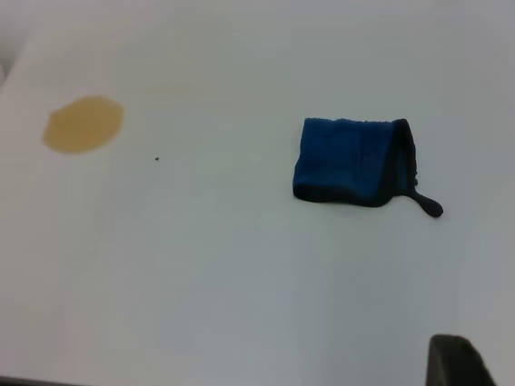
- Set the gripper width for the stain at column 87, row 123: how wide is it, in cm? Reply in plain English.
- For the stain at column 87, row 123, the width is 9.0 centimeters.
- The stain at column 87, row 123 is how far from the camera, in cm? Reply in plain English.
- The stain at column 87, row 123 has a depth from the camera of 61.6 centimeters.
